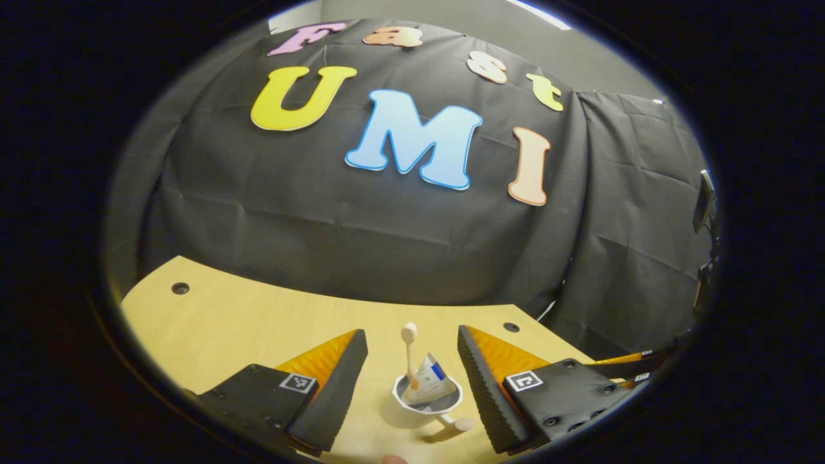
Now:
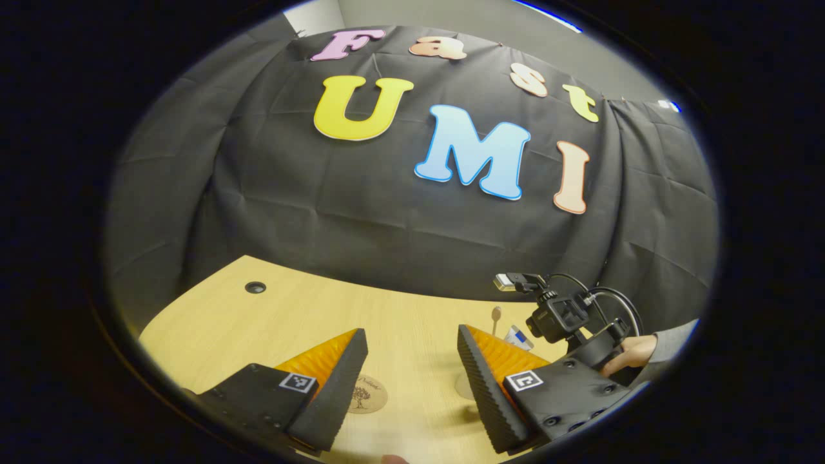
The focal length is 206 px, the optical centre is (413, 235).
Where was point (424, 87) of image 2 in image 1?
[369, 74]
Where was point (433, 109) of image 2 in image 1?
[373, 94]
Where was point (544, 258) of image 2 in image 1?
[498, 255]
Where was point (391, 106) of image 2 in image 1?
[329, 93]
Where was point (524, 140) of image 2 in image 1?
[475, 124]
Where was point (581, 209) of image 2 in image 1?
[541, 200]
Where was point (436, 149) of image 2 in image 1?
[371, 135]
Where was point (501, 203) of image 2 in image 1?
[445, 193]
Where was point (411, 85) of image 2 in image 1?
[354, 72]
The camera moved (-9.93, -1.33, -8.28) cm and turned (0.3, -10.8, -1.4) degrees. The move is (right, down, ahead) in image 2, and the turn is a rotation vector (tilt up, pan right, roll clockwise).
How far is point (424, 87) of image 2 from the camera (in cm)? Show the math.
In image 1: (369, 74)
Lens distortion: too large to triangulate
Estimated depth ≈ 65.3 cm
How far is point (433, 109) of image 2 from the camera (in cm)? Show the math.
In image 1: (373, 94)
Lens distortion: too large to triangulate
Estimated depth ≈ 67.6 cm
